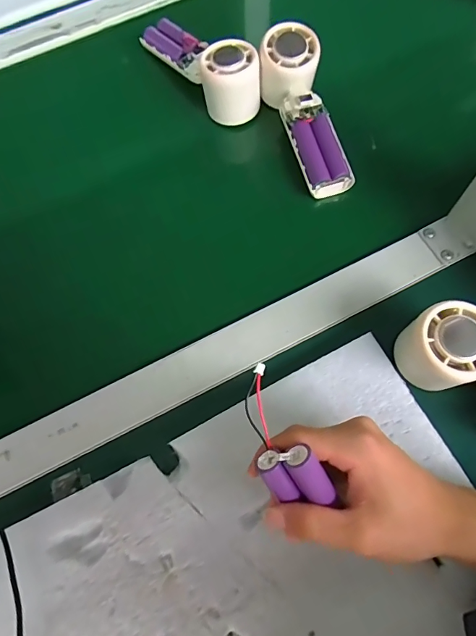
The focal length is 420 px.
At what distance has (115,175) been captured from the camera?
0.510m

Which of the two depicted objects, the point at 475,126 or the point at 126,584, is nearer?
the point at 126,584

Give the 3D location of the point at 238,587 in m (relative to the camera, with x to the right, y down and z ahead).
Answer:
(0.000, 0.179, 0.277)

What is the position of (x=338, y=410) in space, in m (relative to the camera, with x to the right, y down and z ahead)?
(0.075, 0.069, 0.312)

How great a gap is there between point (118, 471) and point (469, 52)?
702 mm

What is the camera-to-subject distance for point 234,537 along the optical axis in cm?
28.7

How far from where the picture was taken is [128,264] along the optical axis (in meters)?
0.517

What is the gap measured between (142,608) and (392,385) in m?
0.232

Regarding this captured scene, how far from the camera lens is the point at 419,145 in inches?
27.89

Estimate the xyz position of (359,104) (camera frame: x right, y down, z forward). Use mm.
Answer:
(217, -381, 747)

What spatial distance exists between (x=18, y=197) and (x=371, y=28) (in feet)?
2.026

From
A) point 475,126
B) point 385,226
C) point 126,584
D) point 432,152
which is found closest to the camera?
point 126,584

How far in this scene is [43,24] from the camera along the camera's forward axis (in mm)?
488

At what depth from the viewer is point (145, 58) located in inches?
18.56

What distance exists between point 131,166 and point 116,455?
0.346 m

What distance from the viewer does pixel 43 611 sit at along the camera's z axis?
0.910 feet

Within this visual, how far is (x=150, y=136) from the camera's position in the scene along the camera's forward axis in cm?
50.1

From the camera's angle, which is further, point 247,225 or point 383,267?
point 247,225

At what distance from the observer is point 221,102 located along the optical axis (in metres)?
0.407

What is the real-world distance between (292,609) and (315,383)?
150 mm

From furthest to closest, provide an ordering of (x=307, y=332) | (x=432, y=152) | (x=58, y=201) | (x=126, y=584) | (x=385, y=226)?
1. (x=432, y=152)
2. (x=58, y=201)
3. (x=385, y=226)
4. (x=307, y=332)
5. (x=126, y=584)

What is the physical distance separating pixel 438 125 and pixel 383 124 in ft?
0.308
